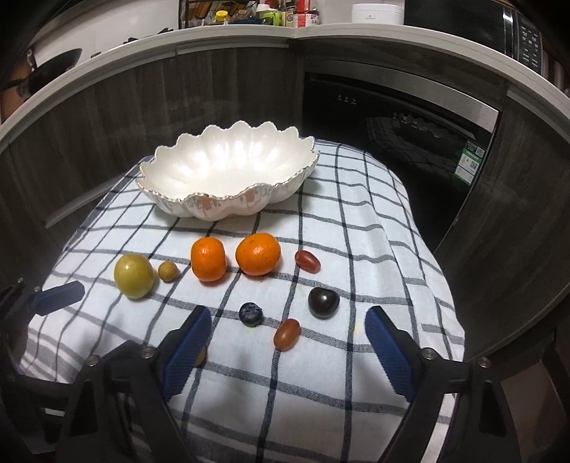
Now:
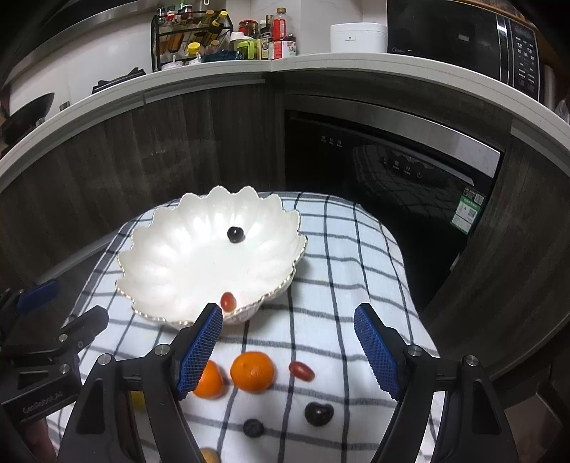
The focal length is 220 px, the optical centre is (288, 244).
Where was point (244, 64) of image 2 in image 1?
[270, 29]
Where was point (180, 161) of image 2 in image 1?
[204, 108]
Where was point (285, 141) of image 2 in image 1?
[303, 101]
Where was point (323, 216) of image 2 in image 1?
[335, 155]
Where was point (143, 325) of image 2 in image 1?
[153, 227]
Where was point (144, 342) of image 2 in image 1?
[152, 239]
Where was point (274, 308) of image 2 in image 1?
[285, 213]
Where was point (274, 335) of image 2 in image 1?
[282, 232]
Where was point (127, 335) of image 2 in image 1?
[134, 236]
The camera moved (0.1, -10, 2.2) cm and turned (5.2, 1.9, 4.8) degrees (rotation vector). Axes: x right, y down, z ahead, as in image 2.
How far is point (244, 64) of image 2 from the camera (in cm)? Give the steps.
In image 1: (270, 29)
Lens distortion: too large to triangulate
Estimated depth ~ 45.0 cm
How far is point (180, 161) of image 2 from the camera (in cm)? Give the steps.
In image 1: (204, 108)
Lens distortion: too large to triangulate
Estimated depth ~ 53.3 cm
